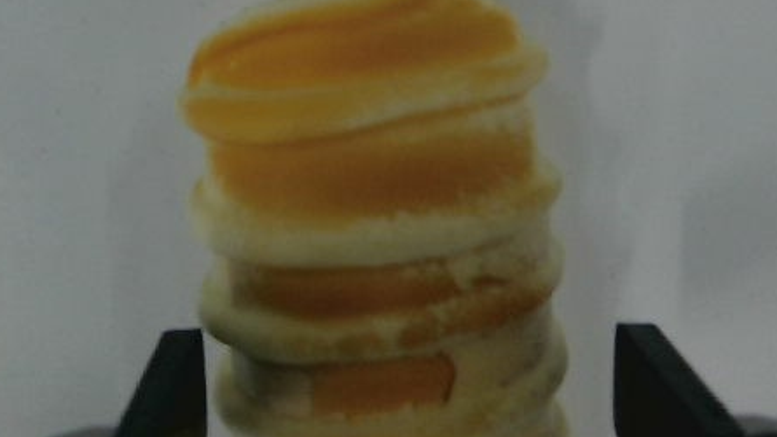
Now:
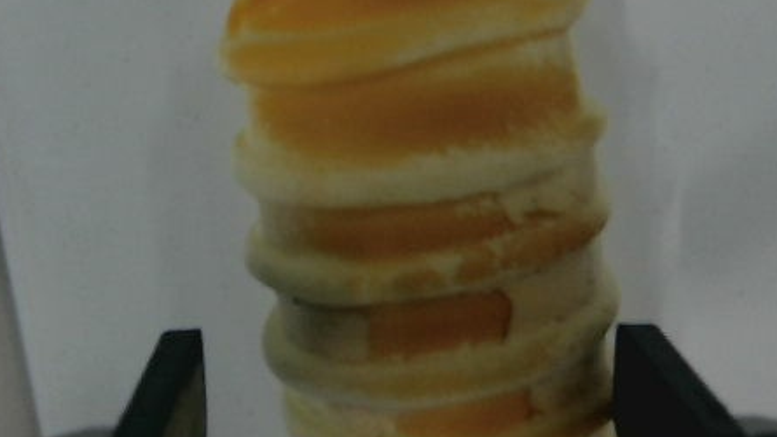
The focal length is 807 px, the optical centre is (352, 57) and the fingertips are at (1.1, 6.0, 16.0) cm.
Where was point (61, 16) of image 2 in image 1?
[35, 42]
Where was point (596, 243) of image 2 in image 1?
[544, 307]
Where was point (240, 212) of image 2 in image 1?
[199, 250]
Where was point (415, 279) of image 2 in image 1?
[359, 342]
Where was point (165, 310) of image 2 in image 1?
[119, 338]
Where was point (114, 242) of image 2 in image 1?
[73, 268]
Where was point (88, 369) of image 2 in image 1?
[39, 390]
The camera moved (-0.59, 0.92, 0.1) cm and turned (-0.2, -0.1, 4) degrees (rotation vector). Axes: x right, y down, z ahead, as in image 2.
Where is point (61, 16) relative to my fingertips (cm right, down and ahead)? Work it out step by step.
Same point in image 1: (35, 42)
Lens distortion: small
Without the rotation = (35, 42) rotated by (0.2, 0.1, -4) degrees = (36, 61)
Parallax in y = 61 - 16 = 45 px
Pixels from centre = 61 - 57 = 4 px
Depth = (focal length × move down - pixels from centre × move ahead) / parallax = (807 × 0.92 - 4 × 0.1) / 45 = (742.44 - 0.4) / 45 = 742.04 / 45 = 16.5 cm
Right of the camera = (x - centre x) × depth / focal length = (61 - 352) × 16.5 / 807 = -5.9 cm
Down from the camera = (y - centre y) × depth / focal length = (16 - 57) × 16.5 / 807 = -0.8 cm
From the fingertips = (right, down, depth) - fingertips = (-5.9, -0.8, 16.5) - (1.1, 6.0, 16.0) = (-7.0, -6.8, 0.5) cm
If I closed now, would that point be between the fingertips? no
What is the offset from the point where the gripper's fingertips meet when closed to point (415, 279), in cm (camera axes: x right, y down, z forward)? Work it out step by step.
Same point in image 1: (359, 342)
Lens distortion: small
Without the rotation = (359, 342) rotated by (0.2, 0.1, -4) degrees = (380, 338)
Parallax in y = 338 - 279 = 59 px
Pixels from centre = 338 - 57 = 281 px
Depth = (focal length × move down - pixels from centre × move ahead) / parallax = (807 × 0.92 - 281 × 0.1) / 59 = (742.44 - 28.1) / 59 = 714.34 / 59 = 12.1 cm
Right of the camera = (x - centre x) × depth / focal length = (415 - 352) × 12.1 / 807 = 0.9 cm
Down from the camera = (y - centre y) × depth / focal length = (279 - 57) × 12.1 / 807 = 3.3 cm
From the fingertips = (right, down, depth) - fingertips = (0.9, 3.3, 12.1) - (1.1, 6.0, 16.0) = (-0.2, -2.7, -3.9) cm
If I closed now, would that point be between the fingertips? no
